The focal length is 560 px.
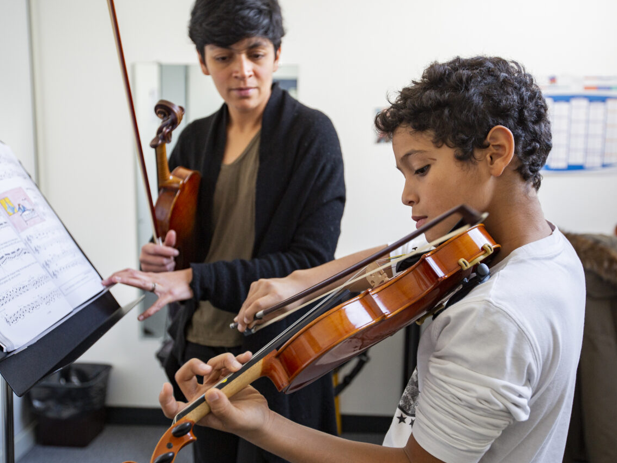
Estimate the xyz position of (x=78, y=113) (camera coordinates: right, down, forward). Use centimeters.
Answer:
(-104, -53, 256)

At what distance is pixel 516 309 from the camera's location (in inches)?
23.8

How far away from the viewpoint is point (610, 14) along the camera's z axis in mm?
2353

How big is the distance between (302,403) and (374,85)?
1638 millimetres

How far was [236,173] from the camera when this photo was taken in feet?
4.42

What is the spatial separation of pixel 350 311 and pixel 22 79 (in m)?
2.32

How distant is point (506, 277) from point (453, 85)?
258 millimetres

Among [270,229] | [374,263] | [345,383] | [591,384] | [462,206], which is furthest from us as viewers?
[345,383]

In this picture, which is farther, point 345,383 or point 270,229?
point 345,383

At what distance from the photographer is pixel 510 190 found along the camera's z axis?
724 mm

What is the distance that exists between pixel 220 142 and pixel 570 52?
1769mm

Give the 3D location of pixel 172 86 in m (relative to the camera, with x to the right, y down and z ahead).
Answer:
(-0.61, -0.64, 2.52)

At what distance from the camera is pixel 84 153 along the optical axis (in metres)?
2.58

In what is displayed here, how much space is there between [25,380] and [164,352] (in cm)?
134

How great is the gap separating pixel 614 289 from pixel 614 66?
1.13 metres

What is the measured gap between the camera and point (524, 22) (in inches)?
94.1

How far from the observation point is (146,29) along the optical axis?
251cm

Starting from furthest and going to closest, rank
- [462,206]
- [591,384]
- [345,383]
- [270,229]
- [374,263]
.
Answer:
[345,383], [591,384], [270,229], [374,263], [462,206]

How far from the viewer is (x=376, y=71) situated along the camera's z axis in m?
2.47

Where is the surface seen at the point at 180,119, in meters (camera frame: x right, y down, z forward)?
(-0.29, -0.26, 1.29)

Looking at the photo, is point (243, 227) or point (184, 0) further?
point (184, 0)

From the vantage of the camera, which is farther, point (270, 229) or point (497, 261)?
point (270, 229)

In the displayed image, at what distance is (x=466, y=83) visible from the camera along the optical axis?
0.72 m
